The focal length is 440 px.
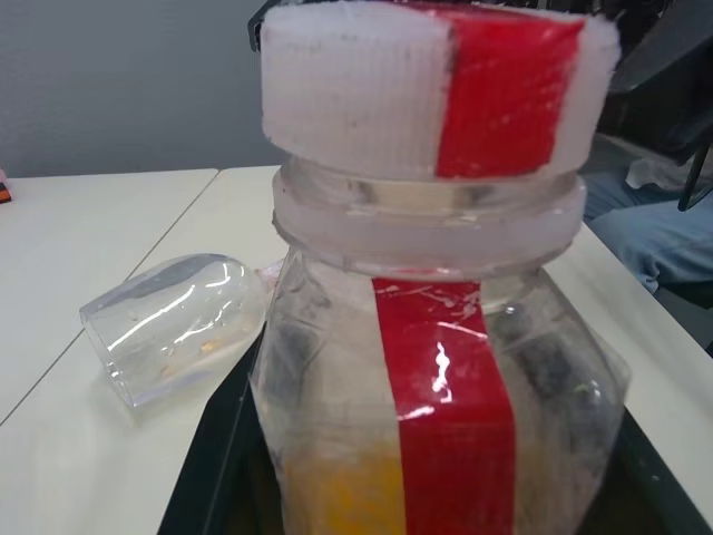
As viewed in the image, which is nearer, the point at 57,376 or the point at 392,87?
the point at 392,87

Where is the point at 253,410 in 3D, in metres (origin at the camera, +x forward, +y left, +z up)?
(0.065, 0.015, -0.021)

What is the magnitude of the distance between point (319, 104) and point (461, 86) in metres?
0.02

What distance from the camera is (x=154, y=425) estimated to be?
230 millimetres

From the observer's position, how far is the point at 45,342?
29.7 centimetres

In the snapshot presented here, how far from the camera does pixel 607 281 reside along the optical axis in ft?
1.05

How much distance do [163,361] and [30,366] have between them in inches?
4.38

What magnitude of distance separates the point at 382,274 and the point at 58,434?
0.25 m

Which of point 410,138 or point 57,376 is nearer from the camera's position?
point 410,138

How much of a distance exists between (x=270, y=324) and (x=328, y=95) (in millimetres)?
37

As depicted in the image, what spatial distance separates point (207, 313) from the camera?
24.9 centimetres

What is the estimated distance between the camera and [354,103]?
2.38 inches

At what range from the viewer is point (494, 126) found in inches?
2.37

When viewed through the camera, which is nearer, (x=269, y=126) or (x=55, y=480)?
(x=269, y=126)

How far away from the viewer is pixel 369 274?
0.06 meters

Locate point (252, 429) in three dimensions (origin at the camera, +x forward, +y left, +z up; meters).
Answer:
(0.063, 0.015, -0.023)

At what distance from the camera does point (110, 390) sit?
254 millimetres

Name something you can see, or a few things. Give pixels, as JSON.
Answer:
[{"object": "wine glass", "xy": [178, 322]}, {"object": "red stripe label", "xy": [445, 390]}]
